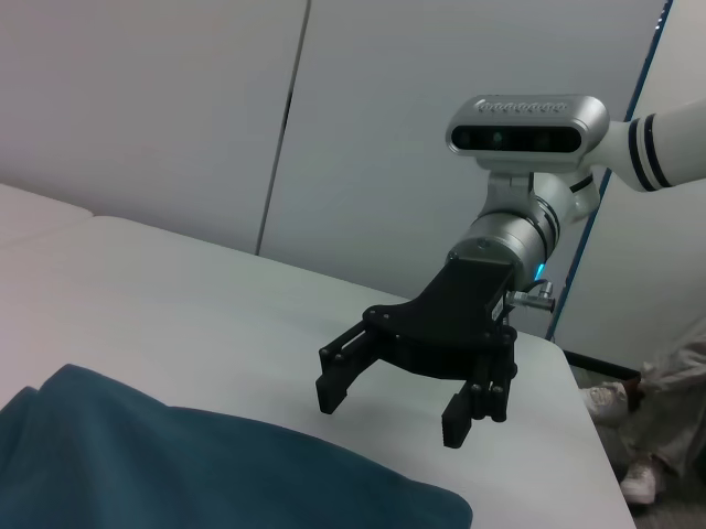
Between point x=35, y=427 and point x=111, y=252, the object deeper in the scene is point x=111, y=252.
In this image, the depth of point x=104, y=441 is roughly 15 in.
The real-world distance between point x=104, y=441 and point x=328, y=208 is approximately 19 in.
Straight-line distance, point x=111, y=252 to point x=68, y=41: 11 in.
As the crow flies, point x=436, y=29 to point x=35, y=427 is 22 in.
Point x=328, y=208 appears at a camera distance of 32 in.
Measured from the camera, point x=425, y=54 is 29 in away.
